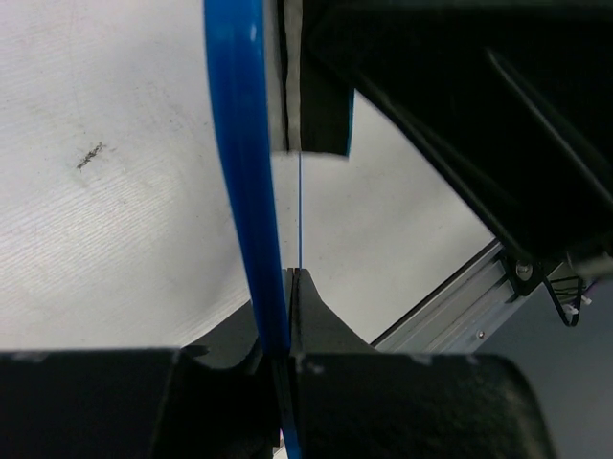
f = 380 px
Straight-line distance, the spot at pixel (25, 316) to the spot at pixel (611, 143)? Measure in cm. 35.3
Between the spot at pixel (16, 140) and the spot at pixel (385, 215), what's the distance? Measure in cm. 33.6
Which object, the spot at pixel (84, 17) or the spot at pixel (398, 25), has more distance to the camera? spot at pixel (84, 17)
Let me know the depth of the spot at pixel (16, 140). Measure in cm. 28.5
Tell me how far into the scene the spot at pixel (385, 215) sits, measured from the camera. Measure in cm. 40.8
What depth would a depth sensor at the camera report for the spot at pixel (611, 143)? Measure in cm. 8.0
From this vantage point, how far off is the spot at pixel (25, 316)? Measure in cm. 28.2
